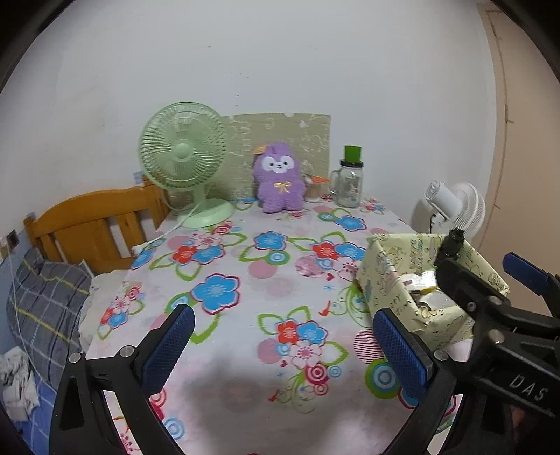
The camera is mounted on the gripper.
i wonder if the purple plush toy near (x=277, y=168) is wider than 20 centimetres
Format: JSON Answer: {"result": false}
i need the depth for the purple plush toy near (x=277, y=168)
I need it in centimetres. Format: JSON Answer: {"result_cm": 58.1}
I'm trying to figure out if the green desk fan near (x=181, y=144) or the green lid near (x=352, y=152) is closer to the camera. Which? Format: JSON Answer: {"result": "green desk fan"}
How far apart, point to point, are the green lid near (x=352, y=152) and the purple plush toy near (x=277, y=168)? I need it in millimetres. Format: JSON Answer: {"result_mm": 224}
